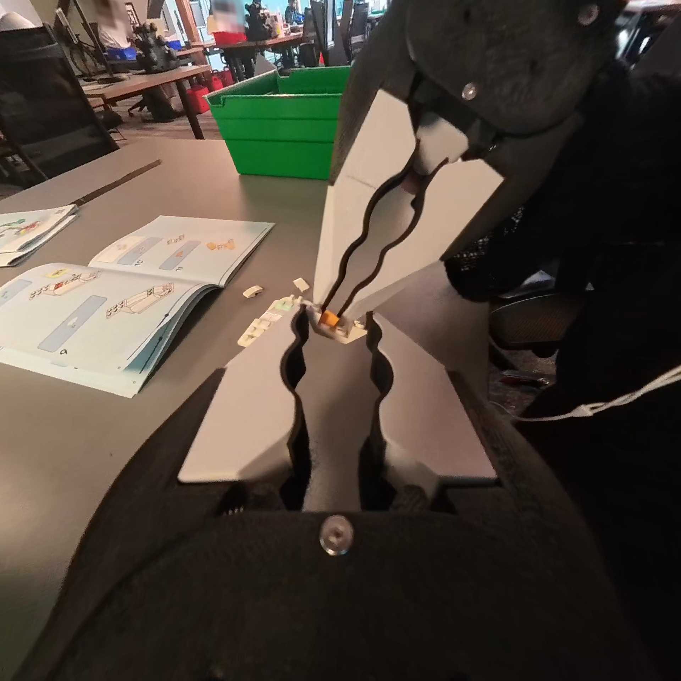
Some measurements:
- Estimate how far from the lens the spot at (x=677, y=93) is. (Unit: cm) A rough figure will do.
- Its depth is about 17 cm.
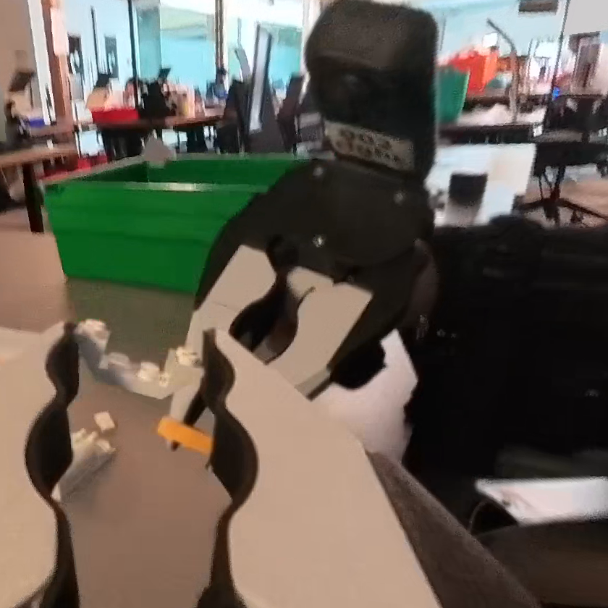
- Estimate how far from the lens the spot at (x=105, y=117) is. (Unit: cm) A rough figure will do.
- Its depth is about 464 cm.
